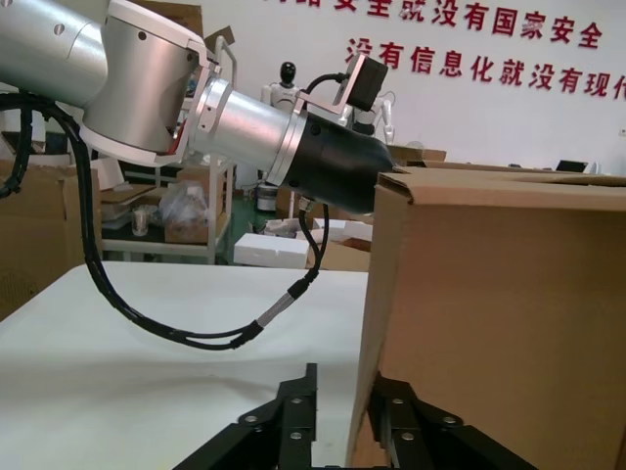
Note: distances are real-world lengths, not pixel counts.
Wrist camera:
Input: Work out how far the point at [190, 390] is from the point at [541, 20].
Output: approximately 4836 mm
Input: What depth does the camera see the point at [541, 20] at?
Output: approximately 3852 mm
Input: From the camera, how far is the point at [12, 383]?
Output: approximately 406 mm
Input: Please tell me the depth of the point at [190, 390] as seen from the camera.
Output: approximately 416 mm
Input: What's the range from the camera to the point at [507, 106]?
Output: approximately 4047 mm
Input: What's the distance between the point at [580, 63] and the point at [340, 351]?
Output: approximately 4852 mm
